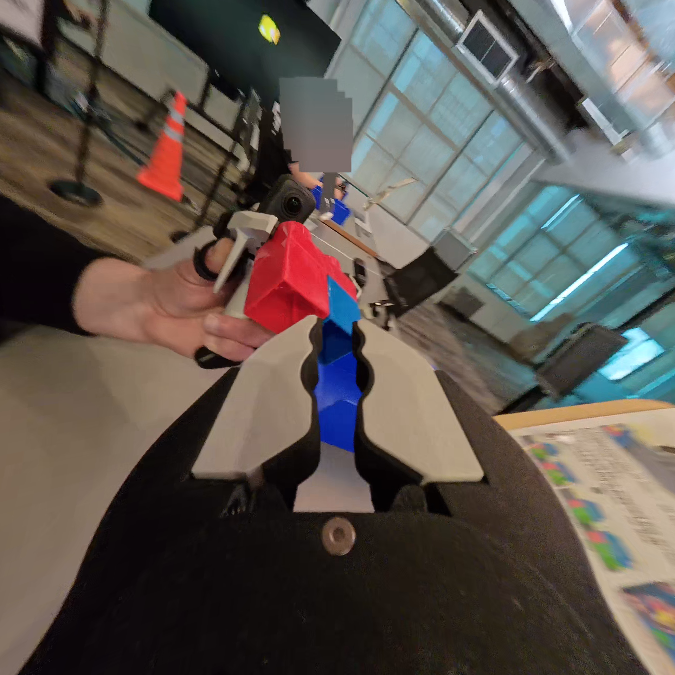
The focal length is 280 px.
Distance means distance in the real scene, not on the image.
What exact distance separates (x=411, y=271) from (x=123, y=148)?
2.83 meters

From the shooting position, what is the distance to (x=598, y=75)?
8.204ft

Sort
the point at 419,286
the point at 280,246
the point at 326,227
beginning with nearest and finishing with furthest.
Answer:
the point at 280,246 → the point at 419,286 → the point at 326,227

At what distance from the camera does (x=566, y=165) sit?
394.8 cm

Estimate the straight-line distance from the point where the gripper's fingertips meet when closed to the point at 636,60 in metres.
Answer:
4.17

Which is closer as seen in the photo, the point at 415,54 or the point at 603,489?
the point at 603,489

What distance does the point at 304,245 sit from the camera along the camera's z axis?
16.2 centimetres

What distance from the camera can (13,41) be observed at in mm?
487

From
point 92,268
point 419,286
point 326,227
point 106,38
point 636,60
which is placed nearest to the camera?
point 92,268

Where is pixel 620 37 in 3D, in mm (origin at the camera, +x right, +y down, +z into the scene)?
(2362, -2506, 2365)

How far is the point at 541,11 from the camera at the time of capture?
7.681ft

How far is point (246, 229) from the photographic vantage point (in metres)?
0.17

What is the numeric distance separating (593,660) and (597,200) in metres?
6.06

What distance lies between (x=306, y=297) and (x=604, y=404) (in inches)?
15.53

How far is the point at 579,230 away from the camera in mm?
4940

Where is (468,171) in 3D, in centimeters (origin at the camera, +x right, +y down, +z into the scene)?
(216.2, -275.6, 468.9)

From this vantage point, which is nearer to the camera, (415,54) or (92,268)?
(92,268)

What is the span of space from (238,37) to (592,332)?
401.4 centimetres

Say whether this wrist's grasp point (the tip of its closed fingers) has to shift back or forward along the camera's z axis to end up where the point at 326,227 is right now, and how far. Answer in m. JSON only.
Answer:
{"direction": "forward", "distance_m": 1.681}

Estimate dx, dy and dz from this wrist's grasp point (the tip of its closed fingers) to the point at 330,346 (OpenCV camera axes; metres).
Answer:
(-0.004, 0.013, 0.022)

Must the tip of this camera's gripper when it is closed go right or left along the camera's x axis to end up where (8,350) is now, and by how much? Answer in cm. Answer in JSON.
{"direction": "left", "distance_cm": 31.6}

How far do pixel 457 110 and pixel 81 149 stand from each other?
4786mm

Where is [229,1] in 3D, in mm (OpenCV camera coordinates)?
(-1038, -3225, 2719)

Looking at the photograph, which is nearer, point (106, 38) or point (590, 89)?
point (590, 89)

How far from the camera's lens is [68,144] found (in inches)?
81.20

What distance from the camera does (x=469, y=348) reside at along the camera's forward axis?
14.725 ft

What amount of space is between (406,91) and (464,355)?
3.91 meters
